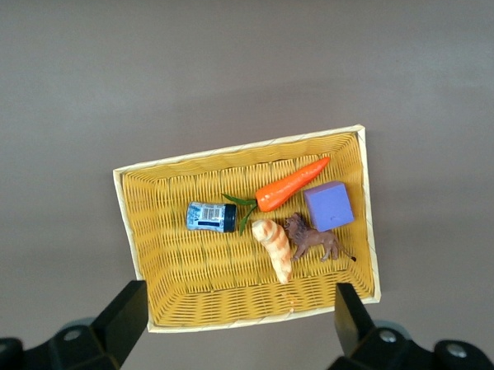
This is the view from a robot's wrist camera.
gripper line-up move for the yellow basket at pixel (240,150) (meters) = left 0.02, up 0.06
